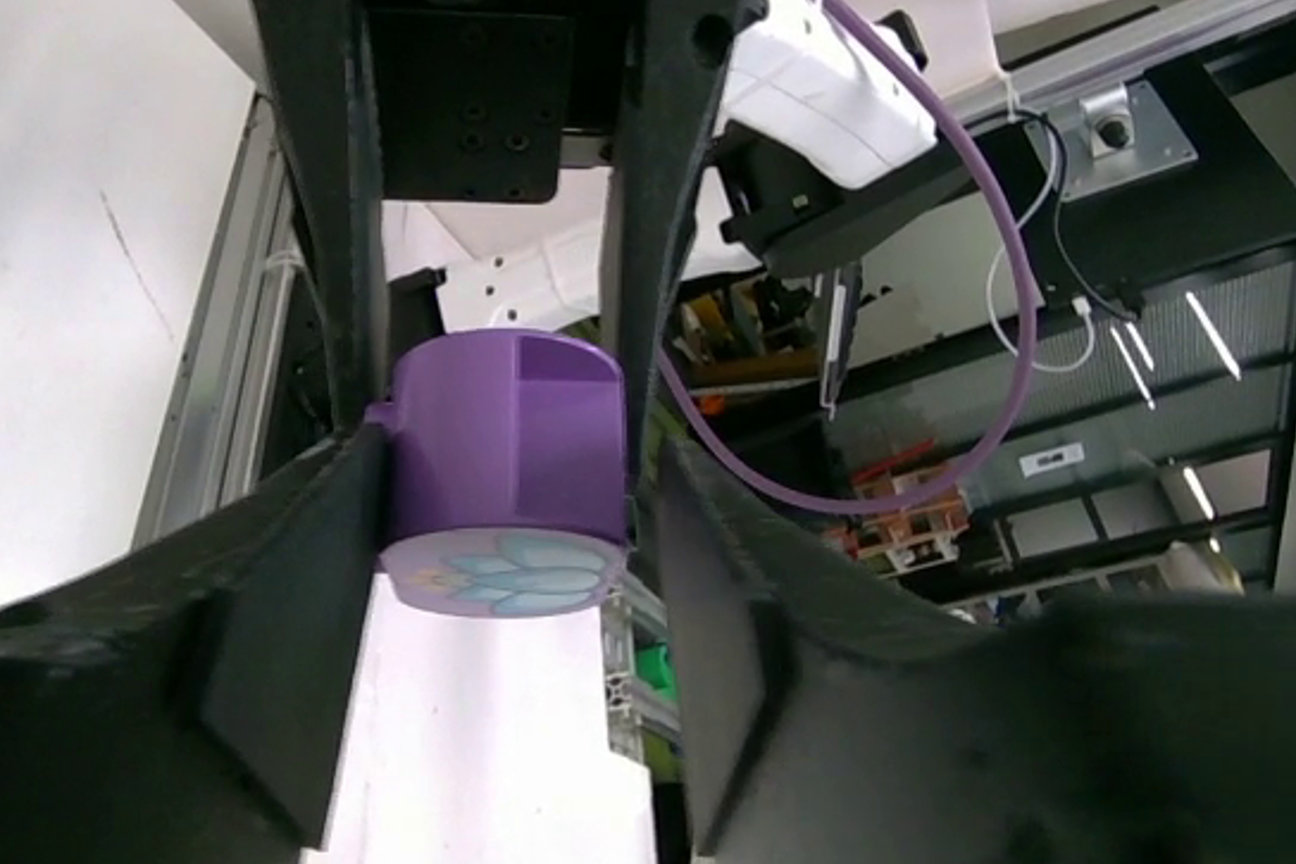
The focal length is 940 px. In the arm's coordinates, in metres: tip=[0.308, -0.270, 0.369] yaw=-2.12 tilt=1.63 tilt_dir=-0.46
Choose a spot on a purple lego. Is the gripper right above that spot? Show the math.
Purple lego: pixel (508, 510)
Spot straight below the gripper: (514, 451)
Offset right in the picture ~ -0.006 m
Offset up in the picture ~ -0.017 m
Picture right, in the arm's axes = (cos(yaw), sin(yaw)) = (cos(-2.12), sin(-2.12)) = (-0.522, -0.853)
Picture up, in the arm's axes = (-sin(yaw), cos(yaw)) = (0.853, -0.522)
Move = offset right * picture right + offset up * picture up = -0.006 * (-0.522, -0.853) + (-0.017) * (0.853, -0.522) = (-0.011, 0.014) m
New position = tip + move = (0.308, -0.270) + (-0.011, 0.014) = (0.297, -0.256) m
Distance to move = sqrt((-0.011)**2 + 0.014**2) = 0.018 m
Lined up (within 0.02 m)? 0.018 < 0.02, so yes
